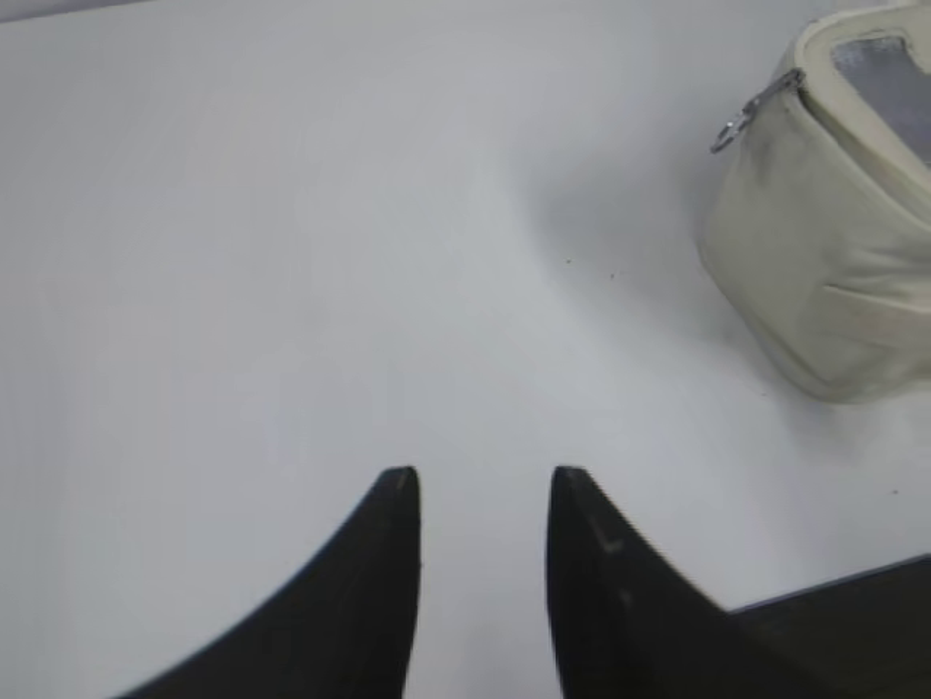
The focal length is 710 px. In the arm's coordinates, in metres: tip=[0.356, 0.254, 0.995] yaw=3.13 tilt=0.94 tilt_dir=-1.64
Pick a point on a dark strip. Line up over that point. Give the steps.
Dark strip: pixel (850, 581)
Spot straight below the gripper: (430, 693)
Error right in the image ≈ 0.198 m
Error up in the image ≈ 0.050 m
Image right, in the arm's axes = (cos(yaw), sin(yaw)) = (cos(3.13), sin(3.13)) = (-1.000, 0.012)
Image up, in the arm's axes = (-sin(yaw), cos(yaw)) = (-0.012, -1.000)
Move = error right × image right + error up × image up = 0.198 × (-1.000, 0.012) + 0.050 × (-0.012, -1.000) = (-0.199, -0.048) m
Goal = tip + move = (0.356, 0.254) + (-0.199, -0.048) = (0.157, 0.206) m
Length of the move = √((-0.199)² + (-0.048)²) = 0.205 m
Lined up before the move (within 0.02 m)? 0.205 ≥ 0.02, so no
